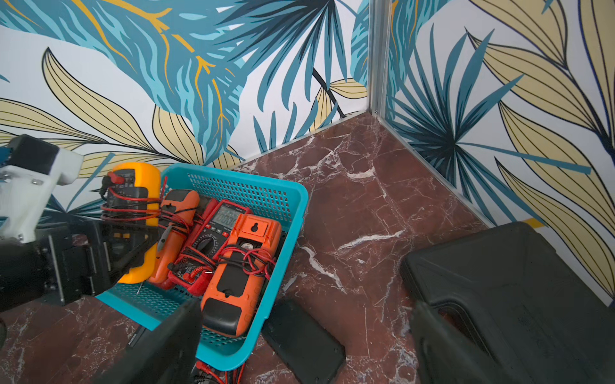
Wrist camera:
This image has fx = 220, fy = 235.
[request] How far forward is the black case at (x=515, y=283), measured from the fingertips along where the gripper points? Tell me briefly.
[reply] 5.3 in from the fingertips.
[request] Check whether the black case at (x=515, y=283) lies right of the TCP. Reply YES or NO.
[reply] YES
[request] Distance between end-effector fingertips and the teal basket at (x=299, y=206)? Tell me briefly.
[reply] Looks like 10.5 in.
